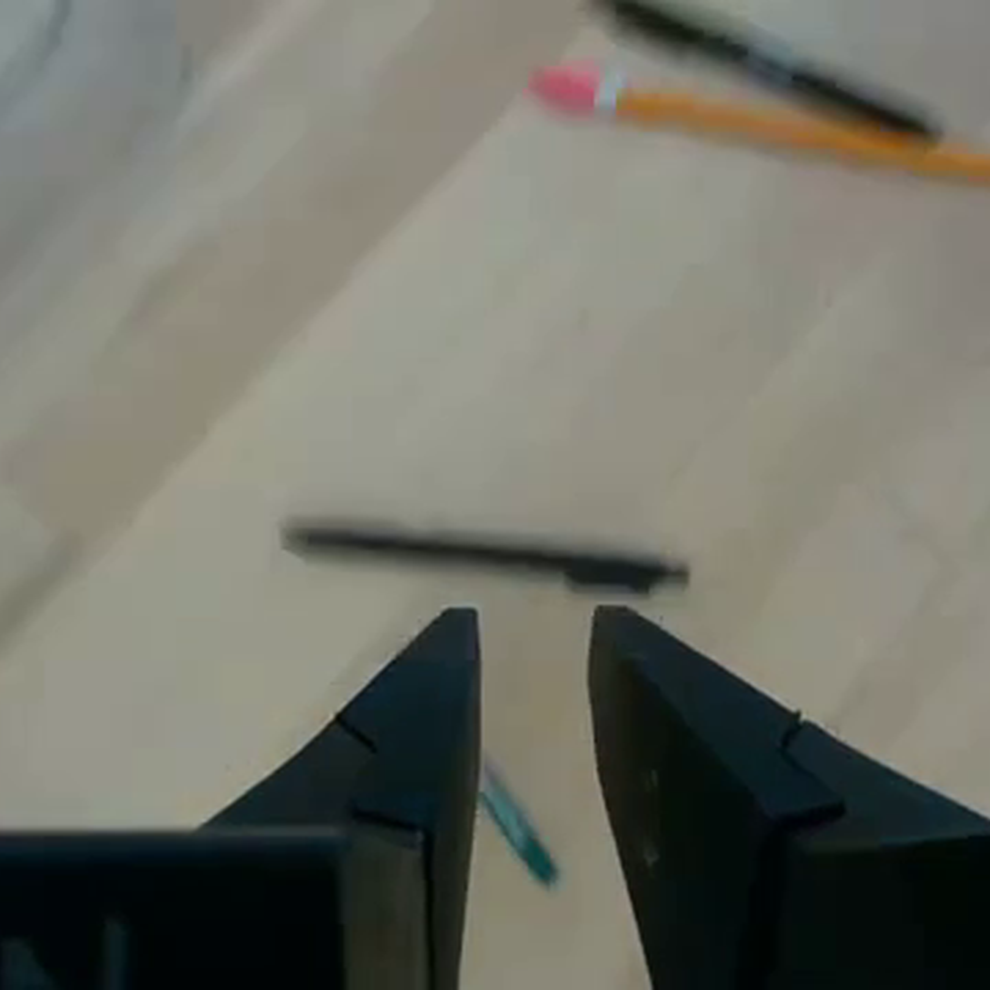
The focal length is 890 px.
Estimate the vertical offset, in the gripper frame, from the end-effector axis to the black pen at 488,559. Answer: 72 mm down
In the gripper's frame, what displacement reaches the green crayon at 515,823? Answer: 13 mm right, 158 mm down, 159 mm forward
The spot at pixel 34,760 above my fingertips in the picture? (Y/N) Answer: N
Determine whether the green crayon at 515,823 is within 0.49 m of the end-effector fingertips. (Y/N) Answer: Y
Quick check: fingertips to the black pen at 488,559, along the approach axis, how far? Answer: 196 mm
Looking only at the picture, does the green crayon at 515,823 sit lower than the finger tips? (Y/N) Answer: Y
